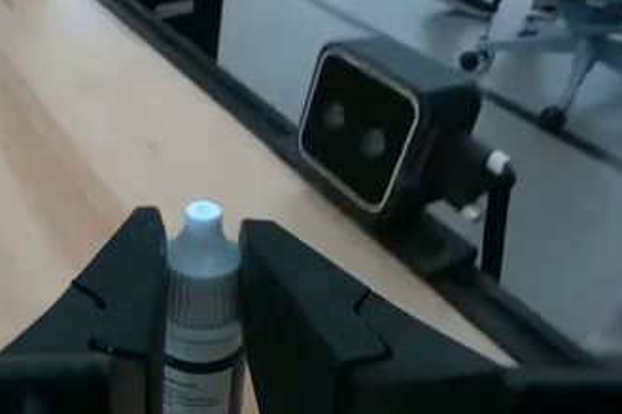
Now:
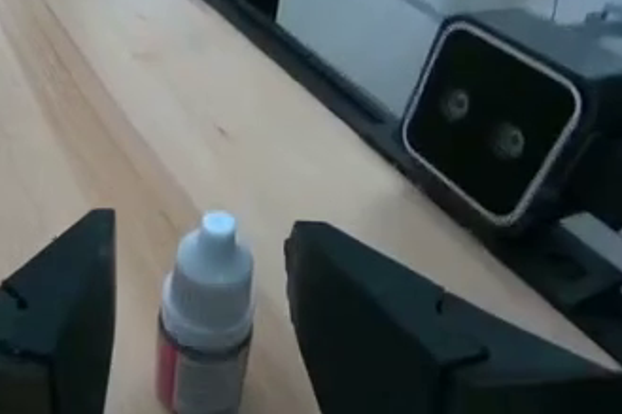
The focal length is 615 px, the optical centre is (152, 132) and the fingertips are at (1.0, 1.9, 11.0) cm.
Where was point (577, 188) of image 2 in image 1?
[432, 179]
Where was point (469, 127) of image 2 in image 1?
[346, 133]
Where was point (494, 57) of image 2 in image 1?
[358, 76]
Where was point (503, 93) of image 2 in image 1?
[367, 105]
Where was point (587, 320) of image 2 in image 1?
[445, 287]
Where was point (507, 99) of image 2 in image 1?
[370, 109]
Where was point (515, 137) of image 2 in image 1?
[378, 139]
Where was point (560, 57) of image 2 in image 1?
[406, 74]
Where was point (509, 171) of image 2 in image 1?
[377, 167]
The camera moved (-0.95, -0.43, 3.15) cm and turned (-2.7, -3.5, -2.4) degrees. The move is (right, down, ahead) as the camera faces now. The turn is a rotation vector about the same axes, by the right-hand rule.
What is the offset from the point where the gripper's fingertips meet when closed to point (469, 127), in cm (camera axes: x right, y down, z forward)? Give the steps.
Same point in image 1: (346, 133)
Lens distortion: small
Corrected for the turn = (346, 133) rotated by (2.7, 3.5, 2.4) degrees = (389, 113)
Parallax in x = 389 - 469 = -80 px
Pixels from centre = 389 - 152 = 237 px
Depth = (focal length * move right - pixels from centre * move ahead) / parallax = (615 * (-0.95) - 237 * 3.15) / (-80) = (-584.25 - 746.55) / (-80) = -1330.8 / (-80) = 16.6 cm
Right of the camera = (x - centre x) * depth / focal length = (469 - 152) * 16.6 / 615 = 8.6 cm
Down from the camera = (y - centre y) * depth / focal length = (127 - 132) * 16.6 / 615 = -0.1 cm
Offset = (right, down, depth) - fingertips = (8.6, -0.1, 16.6) - (1.0, 1.9, 11.0) = (7.6, -2.0, 5.6) cm
If I closed now, would that point be between the fingertips? no
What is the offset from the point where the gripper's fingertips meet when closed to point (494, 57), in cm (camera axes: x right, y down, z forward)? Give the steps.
Same point in image 1: (358, 76)
Lens distortion: small
Corrected for the turn = (358, 76) rotated by (2.7, 3.5, 2.4) degrees = (405, 55)
Parallax in x = 405 - 494 = -89 px
Pixels from centre = 405 - 152 = 253 px
Depth = (focal length * move right - pixels from centre * move ahead) / parallax = (615 * (-0.95) - 253 * 3.15) / (-89) = (-584.25 - 796.95) / (-89) = -1381.2 / (-89) = 15.5 cm
Right of the camera = (x - centre x) * depth / focal length = (494 - 152) * 15.5 / 615 = 8.6 cm
Down from the camera = (y - centre y) * depth / focal length = (57 - 132) * 15.5 / 615 = -1.9 cm
Offset = (right, down, depth) - fingertips = (8.6, -1.9, 15.5) - (1.0, 1.9, 11.0) = (7.6, -3.8, 4.5) cm
If I closed now, would that point be between the fingertips? no
